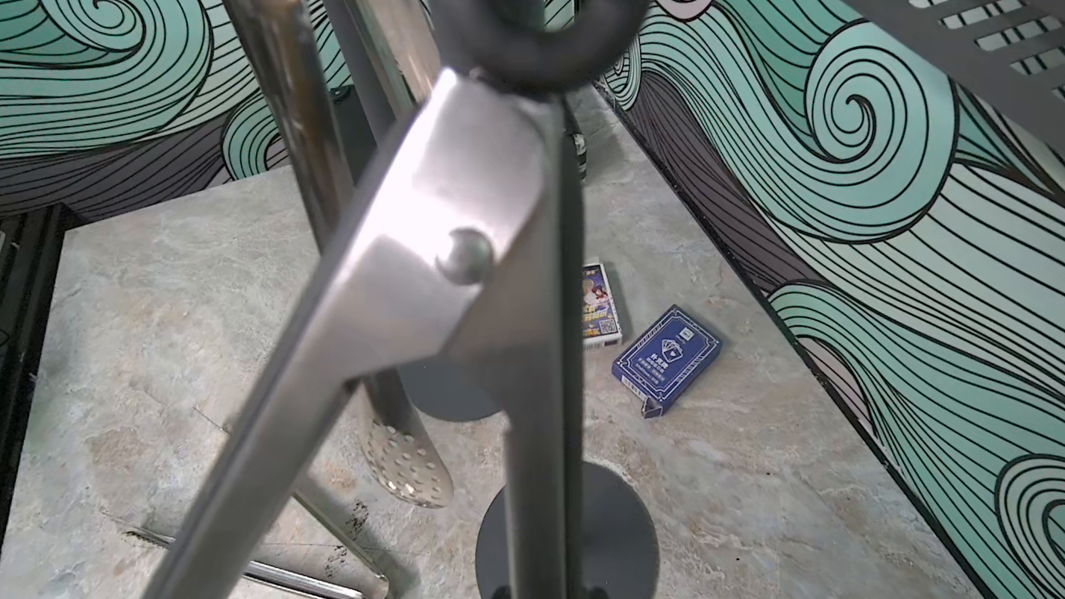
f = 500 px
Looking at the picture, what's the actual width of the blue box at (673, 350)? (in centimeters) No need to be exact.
Edge to edge, the blue box at (673, 350) spans 6 cm.

